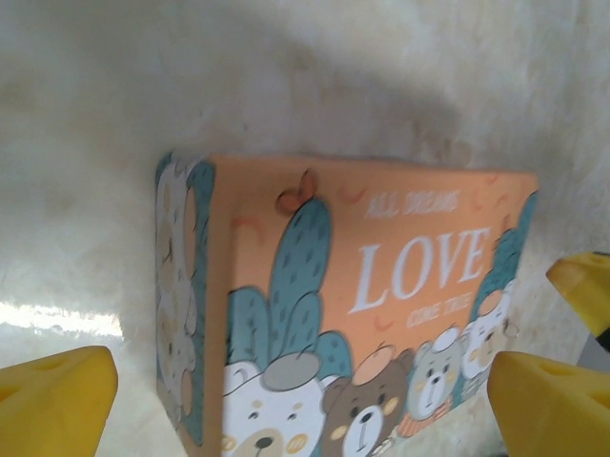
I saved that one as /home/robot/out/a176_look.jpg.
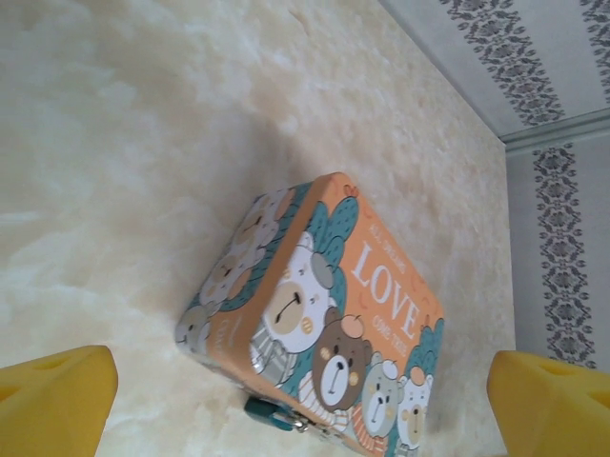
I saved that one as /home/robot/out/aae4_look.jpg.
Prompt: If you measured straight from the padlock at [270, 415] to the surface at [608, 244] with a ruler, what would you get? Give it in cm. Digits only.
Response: 73.0

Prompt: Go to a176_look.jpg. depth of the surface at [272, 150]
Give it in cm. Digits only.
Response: 17.9

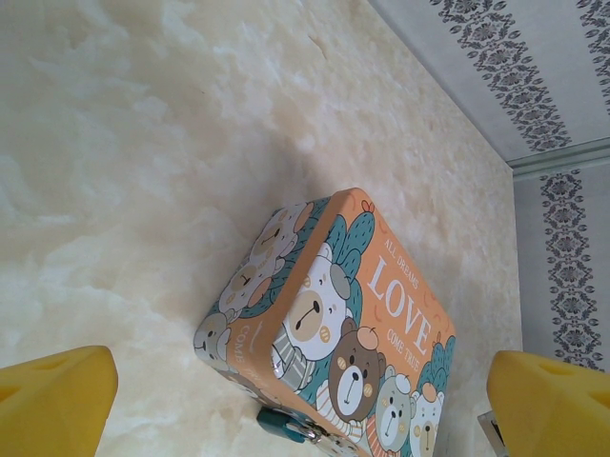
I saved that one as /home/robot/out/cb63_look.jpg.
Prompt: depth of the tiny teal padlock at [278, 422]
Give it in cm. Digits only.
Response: 23.6

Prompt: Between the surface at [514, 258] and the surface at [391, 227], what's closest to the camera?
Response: surface at [391, 227]

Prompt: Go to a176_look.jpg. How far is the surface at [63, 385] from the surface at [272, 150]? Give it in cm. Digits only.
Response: 13.0

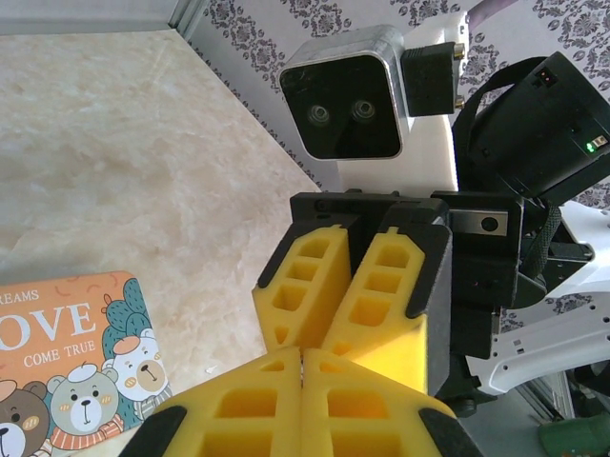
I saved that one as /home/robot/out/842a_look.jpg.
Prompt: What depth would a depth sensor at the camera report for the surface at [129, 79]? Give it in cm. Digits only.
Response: 57.9

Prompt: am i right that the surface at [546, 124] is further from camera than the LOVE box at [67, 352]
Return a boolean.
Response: false

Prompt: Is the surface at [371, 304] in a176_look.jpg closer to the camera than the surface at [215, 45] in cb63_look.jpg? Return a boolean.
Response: true

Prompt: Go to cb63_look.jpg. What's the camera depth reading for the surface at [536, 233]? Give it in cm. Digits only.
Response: 77.4

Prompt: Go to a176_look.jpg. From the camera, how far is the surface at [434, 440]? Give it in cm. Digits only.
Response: 37.4

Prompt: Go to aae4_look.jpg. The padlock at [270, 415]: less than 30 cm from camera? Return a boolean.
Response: true

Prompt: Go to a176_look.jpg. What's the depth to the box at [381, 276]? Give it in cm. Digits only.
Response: 13.3

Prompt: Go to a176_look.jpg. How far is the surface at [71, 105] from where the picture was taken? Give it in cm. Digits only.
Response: 12.7

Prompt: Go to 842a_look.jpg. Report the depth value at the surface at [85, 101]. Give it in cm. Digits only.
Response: 50.5

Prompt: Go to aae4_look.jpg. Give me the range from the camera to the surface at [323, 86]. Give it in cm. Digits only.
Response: 34.7

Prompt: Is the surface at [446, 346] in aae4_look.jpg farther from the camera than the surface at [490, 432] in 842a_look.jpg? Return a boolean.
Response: false

